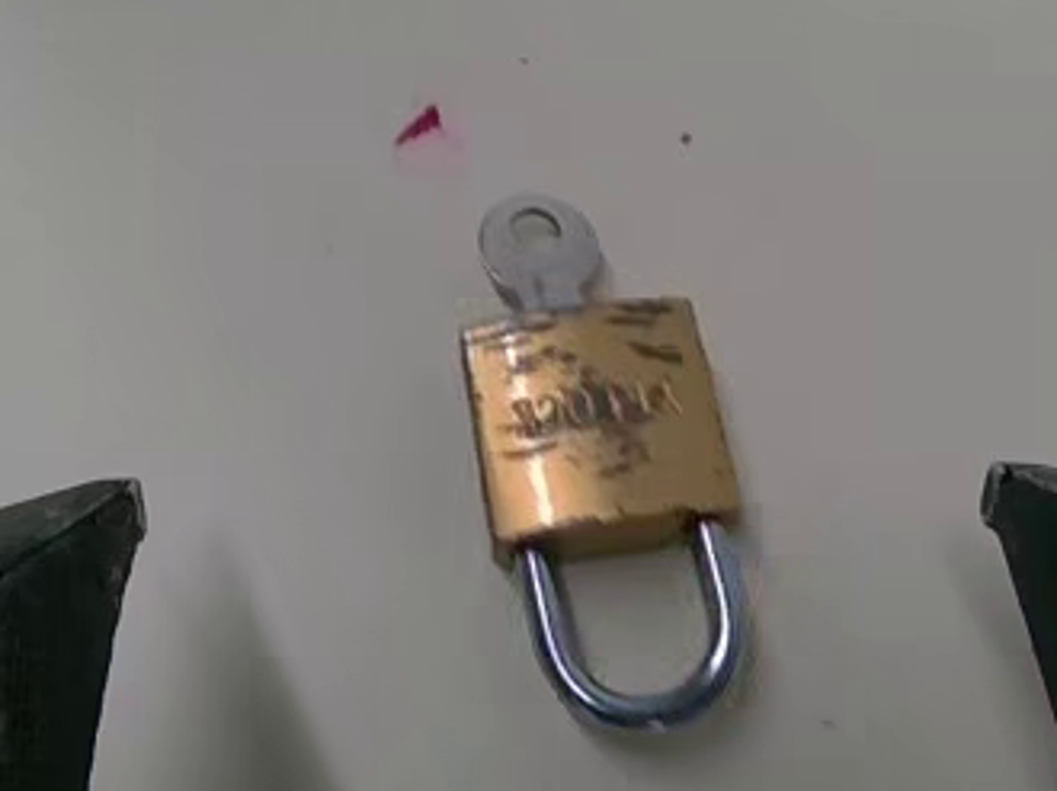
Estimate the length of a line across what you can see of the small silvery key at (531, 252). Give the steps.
Physical size: about 1.2 cm
Opposite edges: (482, 252), (603, 252)
Size in pixels = 603 - 482 = 121 px
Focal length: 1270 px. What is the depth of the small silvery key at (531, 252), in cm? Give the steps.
Distance = focal length * physical size / size in pixels = 1270 * 1.2 / 121 = 12.6 cm
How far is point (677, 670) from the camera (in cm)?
11.2
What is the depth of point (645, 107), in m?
0.140
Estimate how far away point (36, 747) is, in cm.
7.8
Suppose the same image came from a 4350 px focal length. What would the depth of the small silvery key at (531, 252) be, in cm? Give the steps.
Distance = focal length * physical size / size in pixels = 4350 * 1.2 / 121 = 43.1 cm
